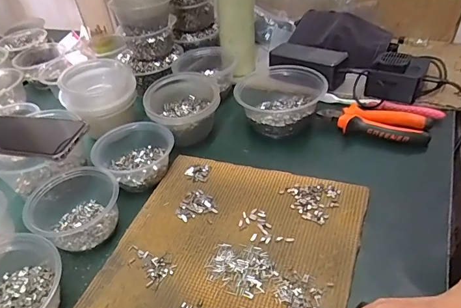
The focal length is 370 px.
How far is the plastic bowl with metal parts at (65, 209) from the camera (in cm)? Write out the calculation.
Opposite edges: (22, 213), (118, 213)
Actual span: about 12.6 cm
Span in the image = 118 - 22 = 96 px
Depth = focal length * actual span / span in the image = 370 * 12.6 / 96 = 48.6 cm
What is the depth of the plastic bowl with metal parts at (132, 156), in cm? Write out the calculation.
Opposite edges: (90, 156), (169, 156)
Actual span: about 11.6 cm
Span in the image = 169 - 90 = 79 px
Depth = focal length * actual span / span in the image = 370 * 11.6 / 79 = 54.3 cm
